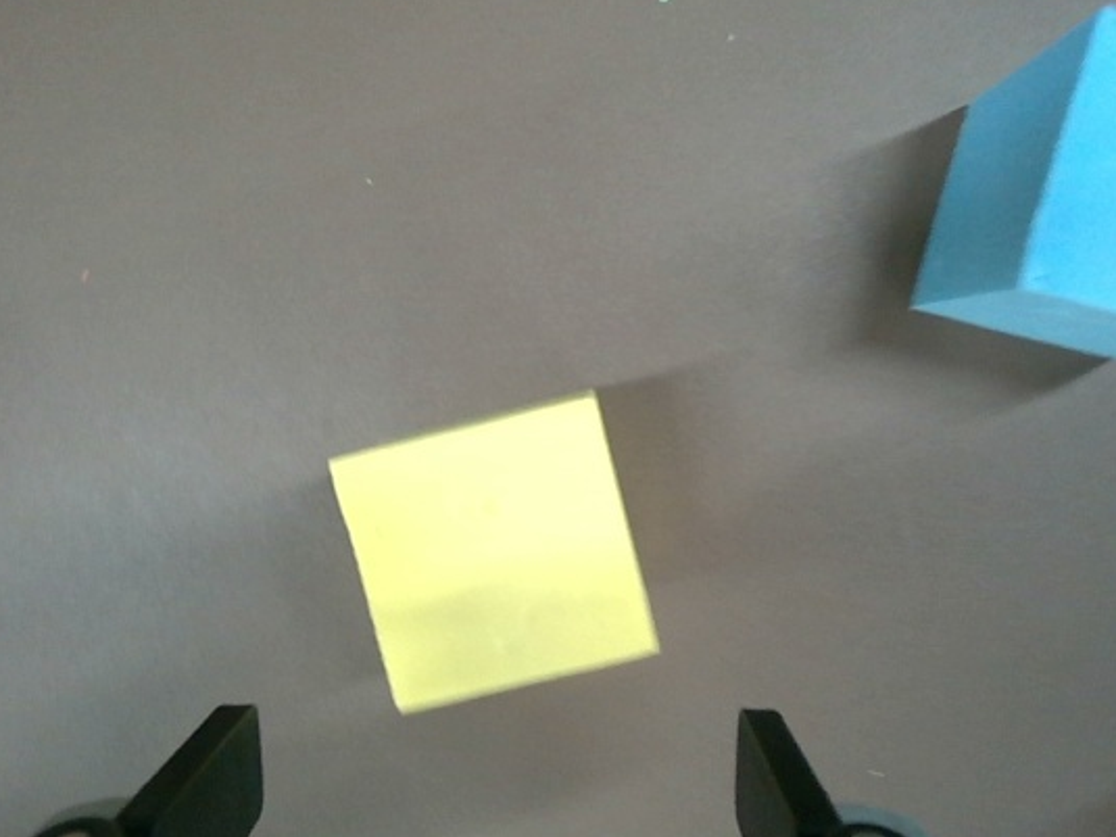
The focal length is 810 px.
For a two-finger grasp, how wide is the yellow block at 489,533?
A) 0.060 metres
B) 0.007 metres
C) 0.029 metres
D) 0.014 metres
A

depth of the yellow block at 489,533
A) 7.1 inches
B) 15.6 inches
A

